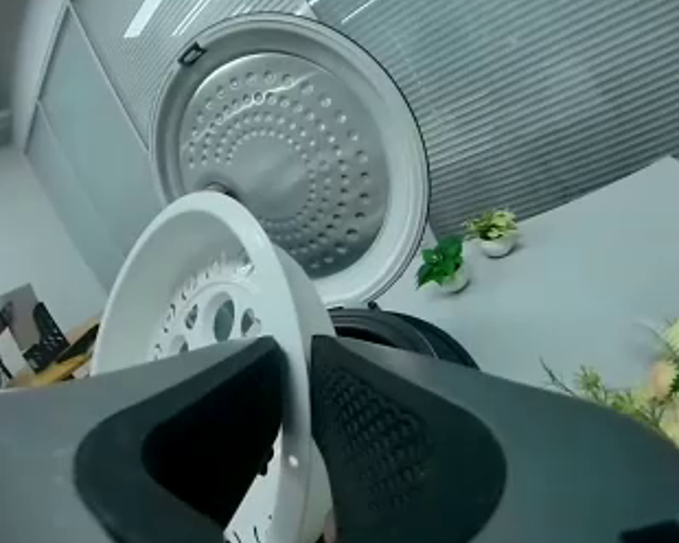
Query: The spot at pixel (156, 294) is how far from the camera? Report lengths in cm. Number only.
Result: 20.7
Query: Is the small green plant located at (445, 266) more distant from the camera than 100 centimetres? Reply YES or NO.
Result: NO.
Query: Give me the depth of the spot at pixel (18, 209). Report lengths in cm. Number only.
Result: 233.9
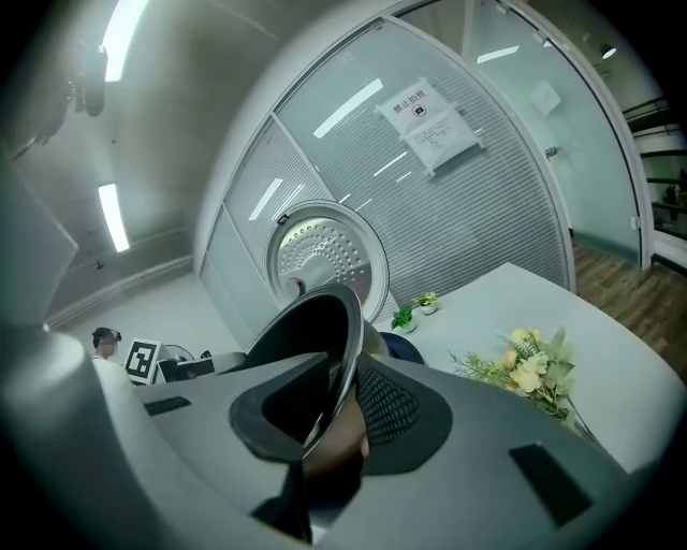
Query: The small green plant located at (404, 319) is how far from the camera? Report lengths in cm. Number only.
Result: 53.5
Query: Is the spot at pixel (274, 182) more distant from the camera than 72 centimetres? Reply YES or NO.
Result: YES.
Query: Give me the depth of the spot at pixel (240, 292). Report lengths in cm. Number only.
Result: 196.6
